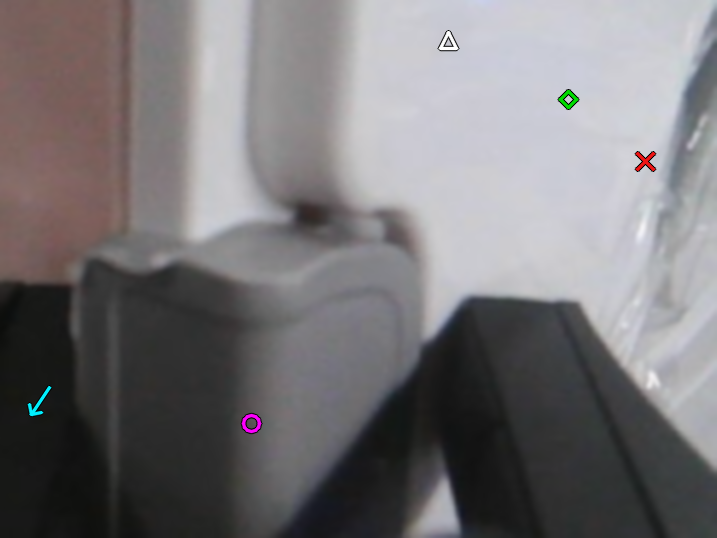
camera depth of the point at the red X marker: 0.187 metres
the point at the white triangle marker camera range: 0.113 metres
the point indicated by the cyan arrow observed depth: 0.089 metres
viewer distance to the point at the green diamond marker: 0.146 metres
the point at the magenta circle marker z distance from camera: 0.092 metres
